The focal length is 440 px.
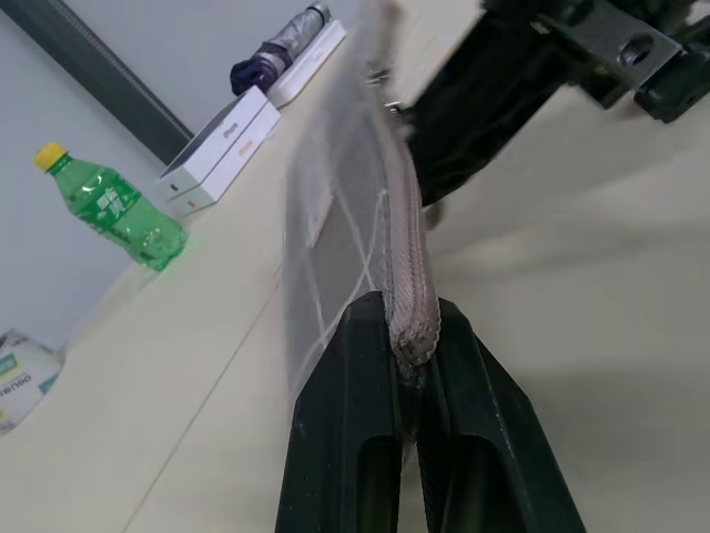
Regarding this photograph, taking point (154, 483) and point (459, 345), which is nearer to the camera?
point (459, 345)

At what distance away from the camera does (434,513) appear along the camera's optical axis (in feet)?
0.222

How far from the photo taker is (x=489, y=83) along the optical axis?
0.127m

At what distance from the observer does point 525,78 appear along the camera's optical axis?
4.89 inches

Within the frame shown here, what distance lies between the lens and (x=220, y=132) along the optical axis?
0.526 metres

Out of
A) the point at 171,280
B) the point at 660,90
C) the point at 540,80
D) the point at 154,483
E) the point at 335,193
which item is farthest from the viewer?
the point at 171,280

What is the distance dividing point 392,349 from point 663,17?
104 mm

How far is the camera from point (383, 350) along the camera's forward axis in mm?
68

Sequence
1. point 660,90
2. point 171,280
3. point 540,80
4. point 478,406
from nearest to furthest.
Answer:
1. point 478,406
2. point 660,90
3. point 540,80
4. point 171,280

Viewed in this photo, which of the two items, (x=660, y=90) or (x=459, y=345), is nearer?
(x=459, y=345)

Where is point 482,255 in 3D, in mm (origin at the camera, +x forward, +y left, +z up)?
(181, -52, 5)

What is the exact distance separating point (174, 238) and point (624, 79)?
0.448 metres

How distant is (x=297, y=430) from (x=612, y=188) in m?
0.155

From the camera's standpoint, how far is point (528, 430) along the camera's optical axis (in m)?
0.061

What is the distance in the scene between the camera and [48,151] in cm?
40.8

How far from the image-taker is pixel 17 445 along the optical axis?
0.393 meters

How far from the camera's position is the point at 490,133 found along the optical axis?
0.454 feet

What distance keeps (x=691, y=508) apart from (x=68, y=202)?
0.490m

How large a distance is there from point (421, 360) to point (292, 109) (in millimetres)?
567

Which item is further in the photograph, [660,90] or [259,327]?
[259,327]

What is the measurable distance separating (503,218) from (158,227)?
1.257 ft

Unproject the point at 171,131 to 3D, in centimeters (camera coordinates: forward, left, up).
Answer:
(85.1, 35.9, 26.9)

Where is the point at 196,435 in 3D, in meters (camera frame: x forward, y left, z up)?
(0.236, 0.086, -0.091)
